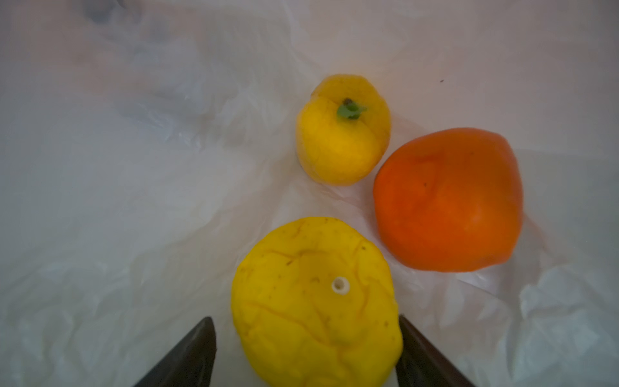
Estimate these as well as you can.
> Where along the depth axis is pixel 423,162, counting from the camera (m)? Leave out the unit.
0.11
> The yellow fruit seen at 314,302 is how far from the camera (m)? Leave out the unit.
0.07
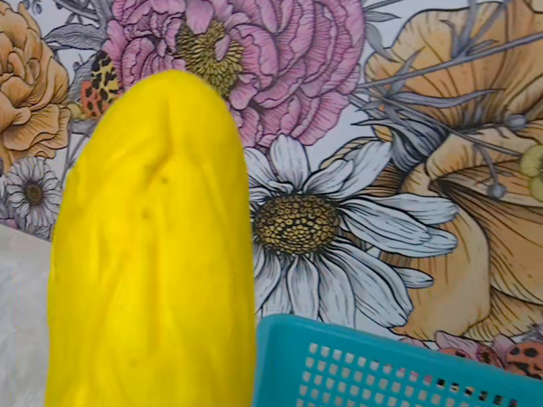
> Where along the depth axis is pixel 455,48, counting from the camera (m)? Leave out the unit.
0.53
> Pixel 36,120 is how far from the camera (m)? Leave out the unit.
0.66
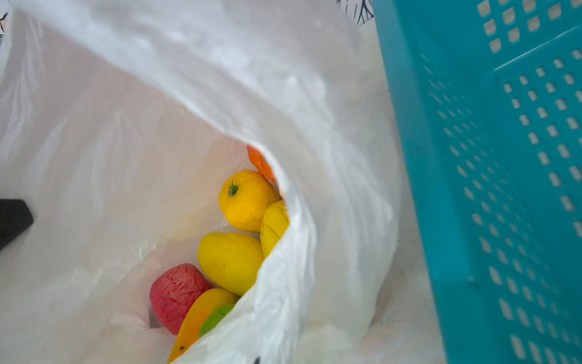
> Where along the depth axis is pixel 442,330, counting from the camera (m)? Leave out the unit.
0.09
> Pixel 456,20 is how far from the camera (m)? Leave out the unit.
0.22
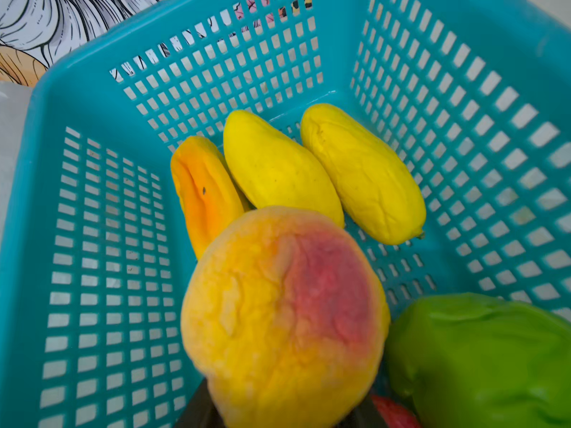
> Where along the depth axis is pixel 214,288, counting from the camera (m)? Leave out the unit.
0.07
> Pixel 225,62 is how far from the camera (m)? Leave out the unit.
0.21
